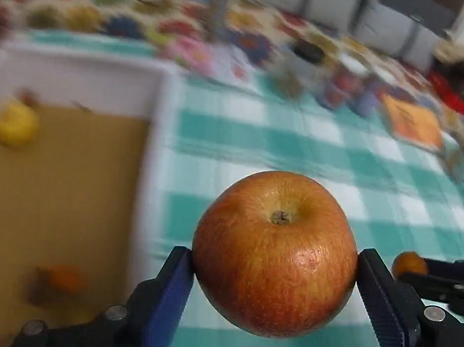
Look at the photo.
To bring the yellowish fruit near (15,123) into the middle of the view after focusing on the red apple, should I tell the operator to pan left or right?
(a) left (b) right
a
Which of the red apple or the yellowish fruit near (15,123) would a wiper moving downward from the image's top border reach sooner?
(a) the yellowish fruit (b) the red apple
a
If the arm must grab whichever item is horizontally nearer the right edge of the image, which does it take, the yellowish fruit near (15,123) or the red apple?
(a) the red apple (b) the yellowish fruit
a
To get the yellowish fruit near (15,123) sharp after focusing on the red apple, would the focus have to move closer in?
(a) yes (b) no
b
